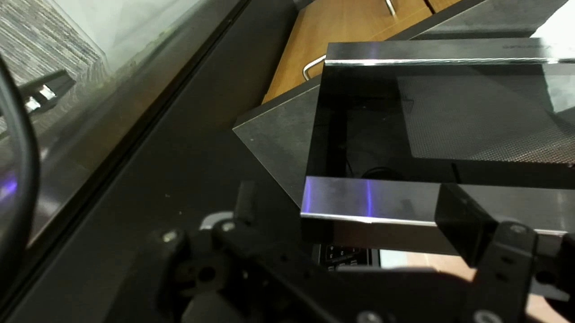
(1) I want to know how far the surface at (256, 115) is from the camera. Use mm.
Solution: 571 mm
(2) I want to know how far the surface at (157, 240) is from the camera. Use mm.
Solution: 104 mm
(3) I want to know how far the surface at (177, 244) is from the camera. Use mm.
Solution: 102 mm
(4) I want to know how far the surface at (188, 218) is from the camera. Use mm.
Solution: 435 mm
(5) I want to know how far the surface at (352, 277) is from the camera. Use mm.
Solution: 91 mm
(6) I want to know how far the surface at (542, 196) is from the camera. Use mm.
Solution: 208 mm
